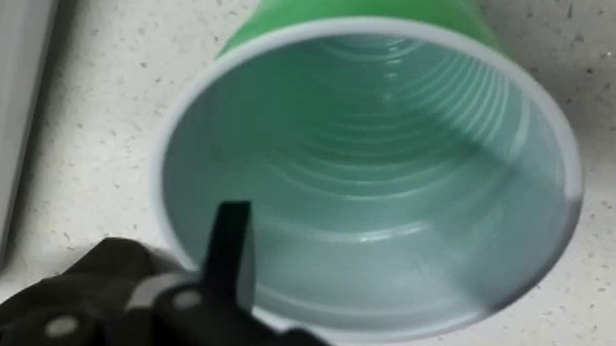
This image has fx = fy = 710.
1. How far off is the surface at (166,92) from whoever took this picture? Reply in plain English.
The depth is 283 millimetres.
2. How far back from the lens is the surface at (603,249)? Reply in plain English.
The surface at (603,249) sits about 317 millimetres away.
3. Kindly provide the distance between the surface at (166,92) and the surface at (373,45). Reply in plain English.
Looks like 87 millimetres.
